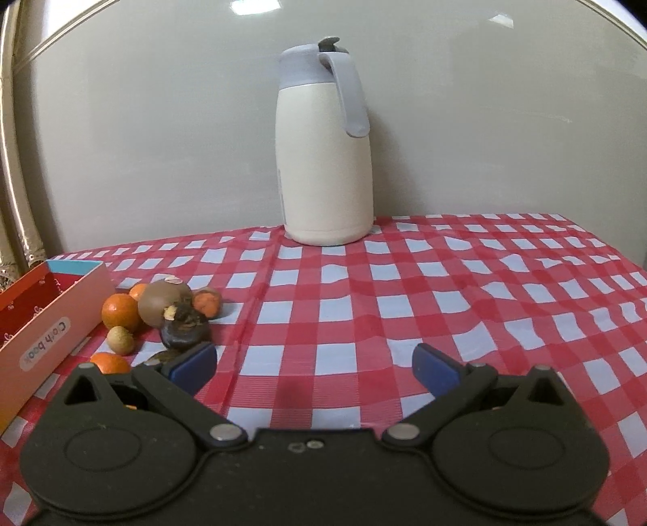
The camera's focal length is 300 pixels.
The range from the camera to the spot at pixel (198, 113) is 43.4 cm.
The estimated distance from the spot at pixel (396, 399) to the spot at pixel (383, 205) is 38.2 cm.
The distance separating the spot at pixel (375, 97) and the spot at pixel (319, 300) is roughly 34.2 cm.
